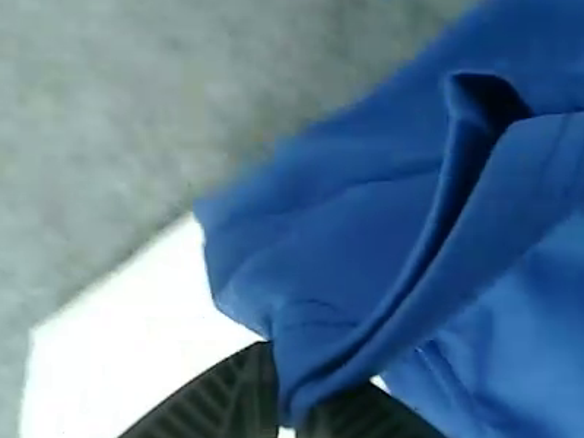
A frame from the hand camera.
The range from the camera to the surface at (237, 76) is 266 mm.
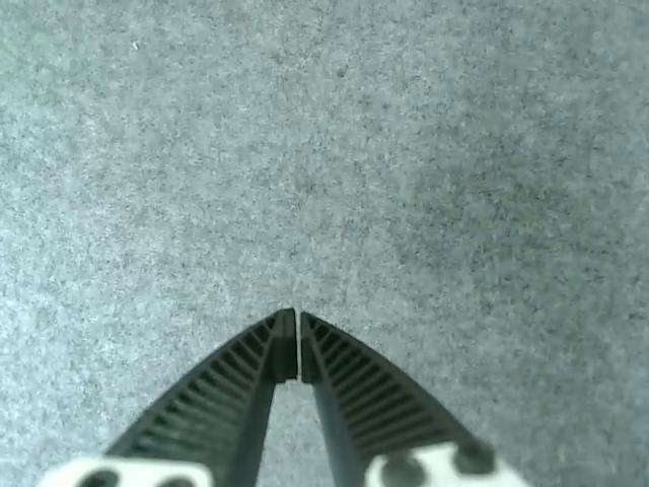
The range from the camera to the surface at (81, 225) is 257 mm.
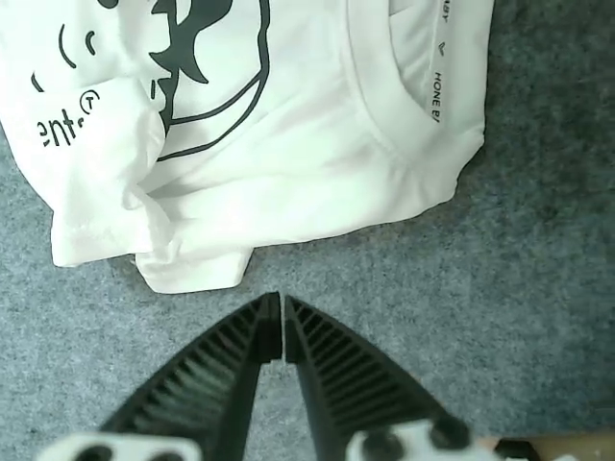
The range from the camera to the surface at (432, 379) is 213 mm.
